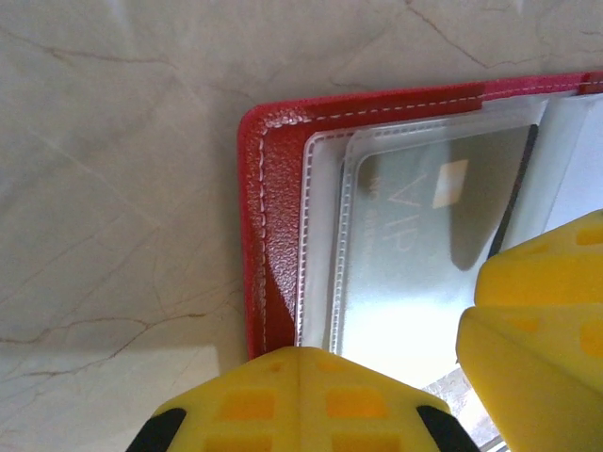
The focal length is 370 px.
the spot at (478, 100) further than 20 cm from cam No
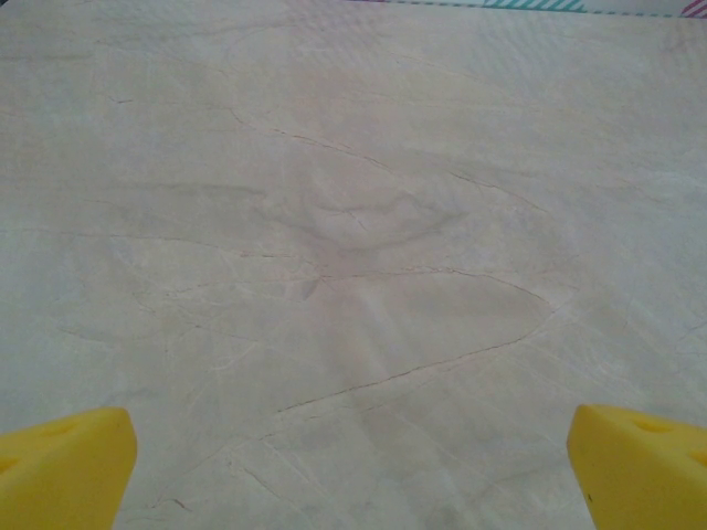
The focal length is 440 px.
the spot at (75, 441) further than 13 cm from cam No
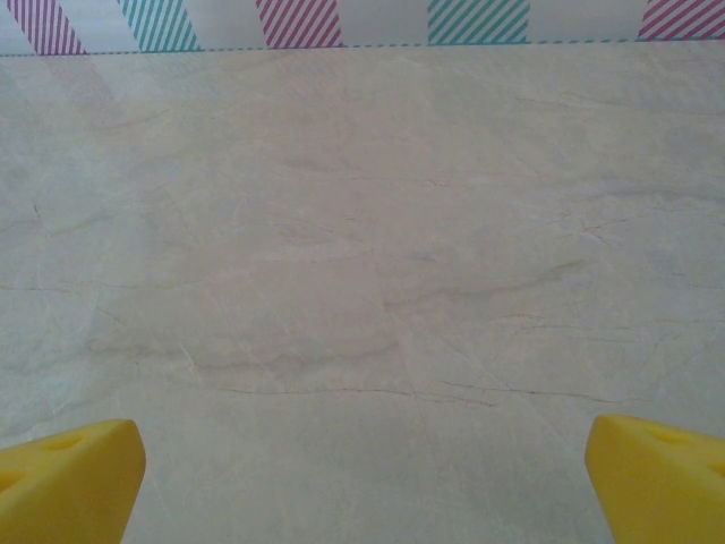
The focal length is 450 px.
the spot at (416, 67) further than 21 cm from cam Yes
